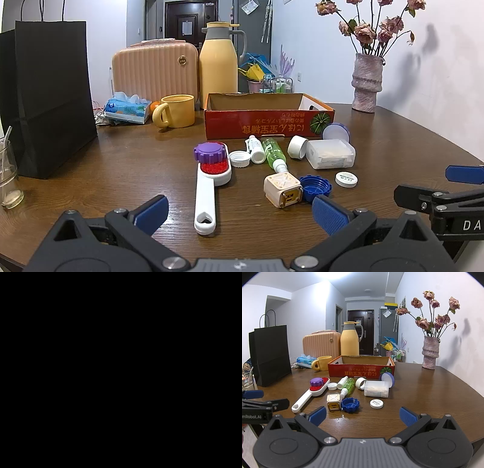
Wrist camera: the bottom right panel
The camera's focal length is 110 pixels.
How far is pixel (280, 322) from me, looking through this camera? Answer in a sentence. In camera coordinates, pixel (280, 322) has a depth of 2670 mm.
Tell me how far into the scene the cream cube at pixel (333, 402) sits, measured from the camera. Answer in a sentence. From where the picture was taken, the cream cube at pixel (333, 402) is about 309 mm away.
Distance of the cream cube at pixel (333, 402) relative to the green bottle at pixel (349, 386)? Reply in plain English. Straight-line distance, the green bottle at pixel (349, 386) to the cream cube at pixel (333, 402): 122 mm.
